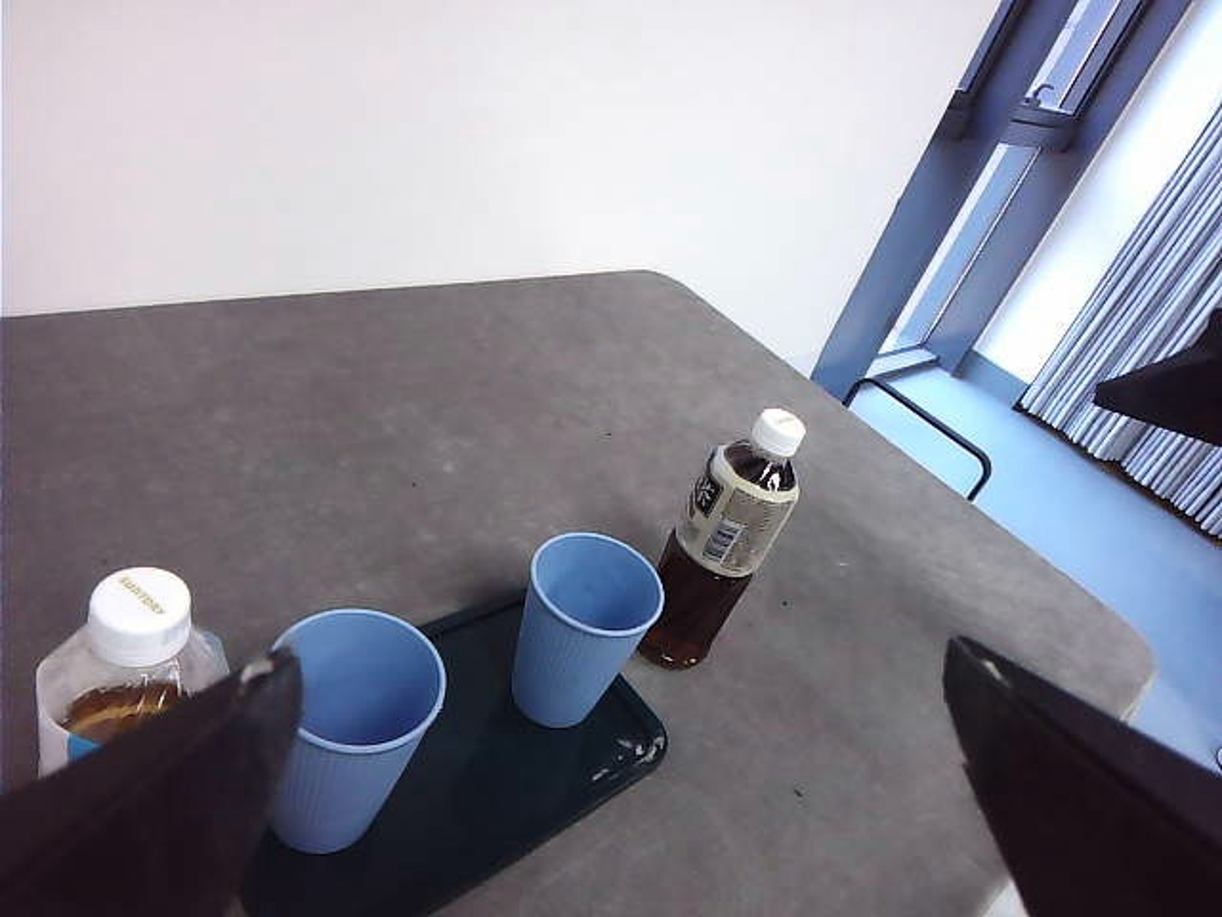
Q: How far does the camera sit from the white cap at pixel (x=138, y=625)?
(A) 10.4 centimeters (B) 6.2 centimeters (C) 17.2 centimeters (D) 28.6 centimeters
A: (D) 28.6 centimeters
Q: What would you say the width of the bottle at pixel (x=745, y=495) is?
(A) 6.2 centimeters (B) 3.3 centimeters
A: (A) 6.2 centimeters
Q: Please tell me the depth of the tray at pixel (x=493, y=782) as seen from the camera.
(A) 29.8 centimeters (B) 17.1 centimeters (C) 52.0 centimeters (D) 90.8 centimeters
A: (C) 52.0 centimeters
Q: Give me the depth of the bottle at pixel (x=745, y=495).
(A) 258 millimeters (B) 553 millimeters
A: (B) 553 millimeters
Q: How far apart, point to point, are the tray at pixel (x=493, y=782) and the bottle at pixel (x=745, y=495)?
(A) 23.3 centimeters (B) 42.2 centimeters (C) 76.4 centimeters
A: (A) 23.3 centimeters
